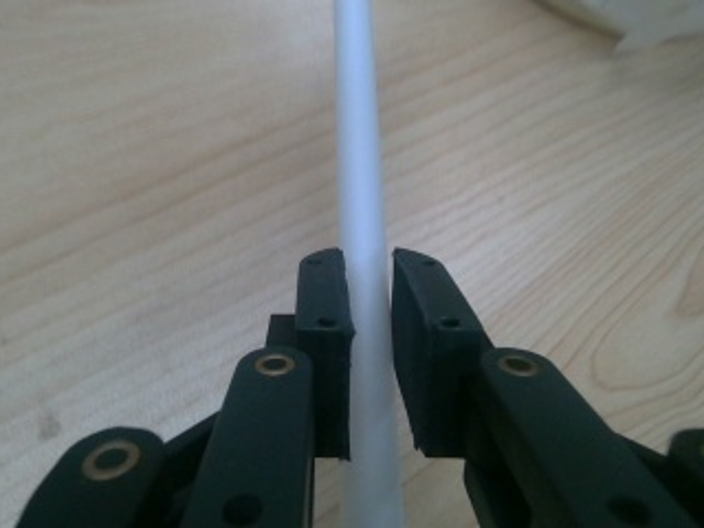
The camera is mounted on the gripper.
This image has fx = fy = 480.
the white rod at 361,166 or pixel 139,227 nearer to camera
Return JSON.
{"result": "white rod at 361,166"}
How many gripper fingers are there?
Two
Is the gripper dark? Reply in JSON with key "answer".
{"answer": "yes"}
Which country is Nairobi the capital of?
Kenya
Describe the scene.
A black two-fingered gripper reaches in from the bottom of the photo, with a long white rod between its fingers. Below is a pale surface with a wood grain pattern, and part of a pale object shows in the top right corner.
